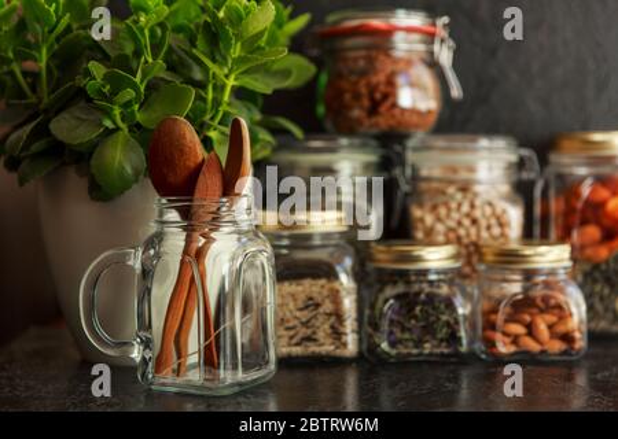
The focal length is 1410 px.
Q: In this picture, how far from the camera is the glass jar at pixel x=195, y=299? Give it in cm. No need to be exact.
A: 96
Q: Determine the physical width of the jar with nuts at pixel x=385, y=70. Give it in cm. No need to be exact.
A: 10
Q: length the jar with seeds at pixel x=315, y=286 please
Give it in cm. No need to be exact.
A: 11
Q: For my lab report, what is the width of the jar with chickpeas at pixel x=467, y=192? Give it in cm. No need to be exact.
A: 10
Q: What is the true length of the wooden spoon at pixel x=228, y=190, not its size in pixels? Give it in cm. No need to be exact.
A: 18
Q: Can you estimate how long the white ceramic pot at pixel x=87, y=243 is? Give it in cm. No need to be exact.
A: 15
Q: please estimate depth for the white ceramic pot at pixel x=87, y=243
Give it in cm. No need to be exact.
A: 105
